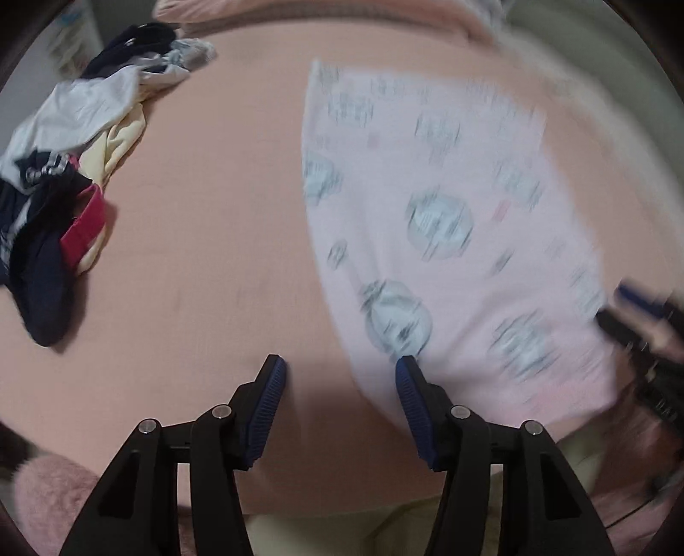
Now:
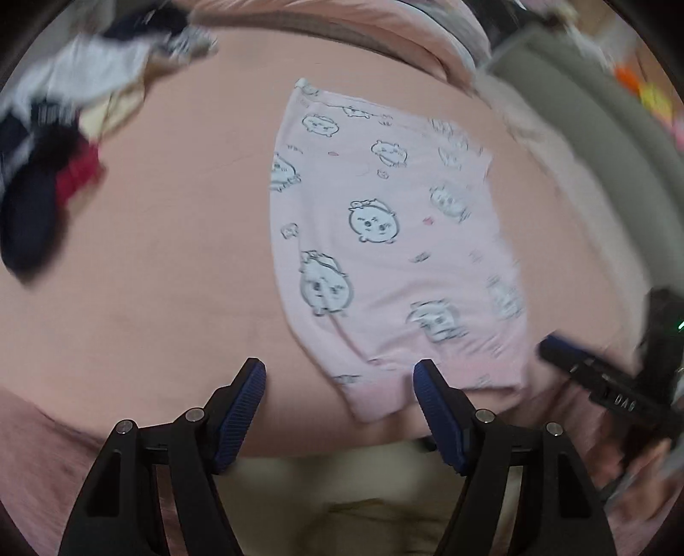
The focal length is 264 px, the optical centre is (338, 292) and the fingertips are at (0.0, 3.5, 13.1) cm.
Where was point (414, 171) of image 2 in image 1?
[468, 150]
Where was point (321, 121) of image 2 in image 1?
[349, 110]
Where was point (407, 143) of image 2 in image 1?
[452, 120]
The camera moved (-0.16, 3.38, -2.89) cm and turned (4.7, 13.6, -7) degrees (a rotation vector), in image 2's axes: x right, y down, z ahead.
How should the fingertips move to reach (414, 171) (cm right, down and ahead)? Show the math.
Same point in image 1: (468, 150)
Lens distortion: too large to triangulate
Depth ≈ 23.8 cm
Right of the camera ≈ 7.7 cm
Down from the camera ≈ -12.2 cm
Offset = (right, down, depth) - fingertips = (7.7, -12.2, 23.8) - (0.0, 3.5, 13.1) = (7.7, -15.7, 10.7) cm
If I closed now, would that point be between the fingertips? no
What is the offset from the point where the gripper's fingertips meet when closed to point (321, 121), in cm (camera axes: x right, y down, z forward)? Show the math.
Same point in image 1: (349, 110)
Lens distortion: too large to triangulate
Depth ≈ 23.6 cm
Right of the camera ≈ -1.8 cm
Down from the camera ≈ -18.0 cm
Offset = (right, down, depth) - fingertips = (-1.8, -18.0, 23.6) - (0.0, 3.5, 13.1) = (-1.8, -21.5, 10.5) cm
If I closed now, would that point be between the fingertips? no
